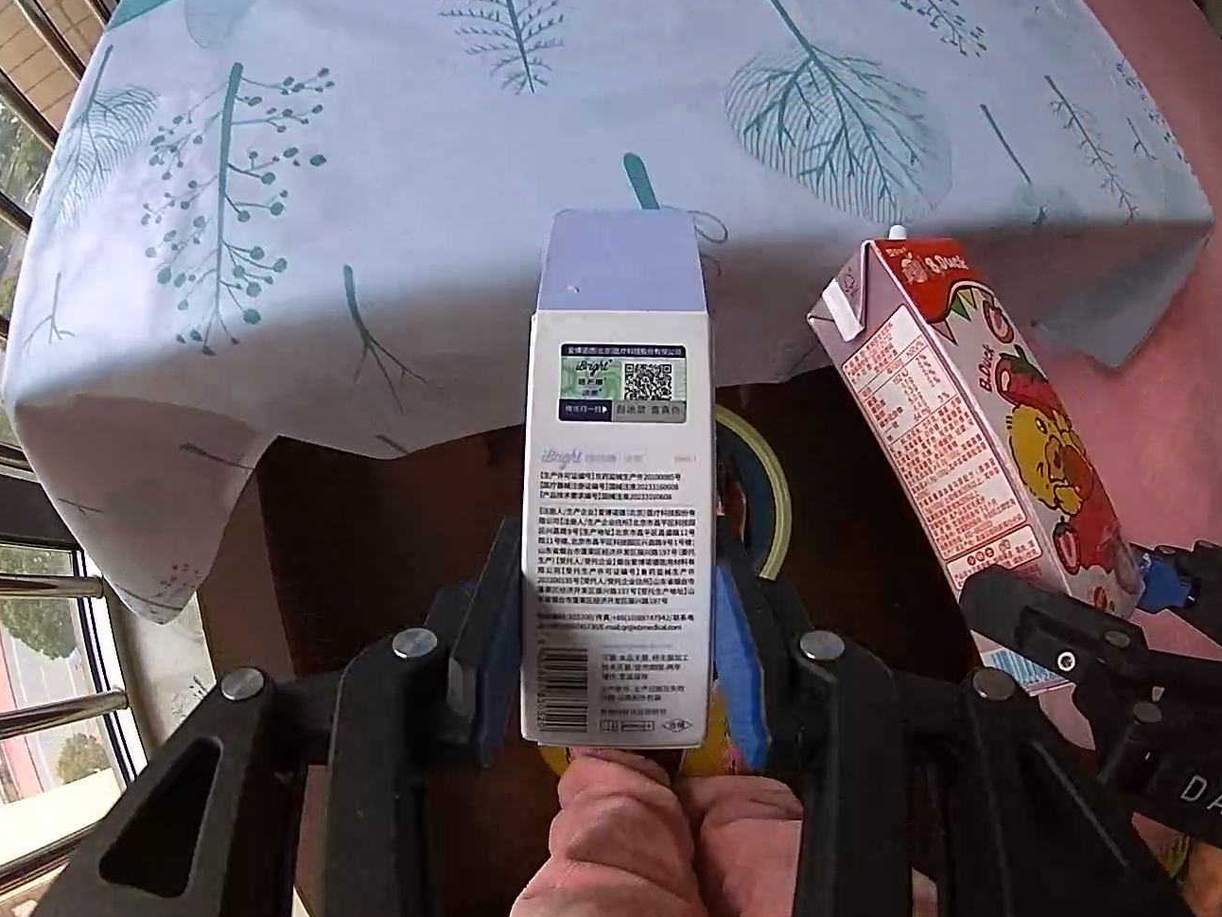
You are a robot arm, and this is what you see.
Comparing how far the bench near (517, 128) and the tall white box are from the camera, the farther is the bench.
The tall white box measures 0.035 metres across.
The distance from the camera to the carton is 0.133 metres.
